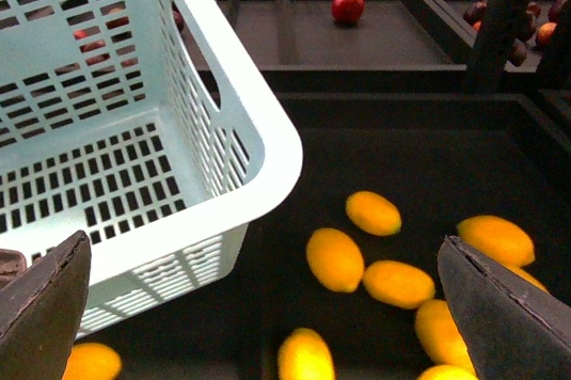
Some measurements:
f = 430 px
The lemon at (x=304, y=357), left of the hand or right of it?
Right
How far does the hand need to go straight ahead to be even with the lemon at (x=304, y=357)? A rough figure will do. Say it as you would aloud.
Eighteen centimetres
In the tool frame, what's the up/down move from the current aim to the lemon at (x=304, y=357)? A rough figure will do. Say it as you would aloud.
Thirty-one centimetres down
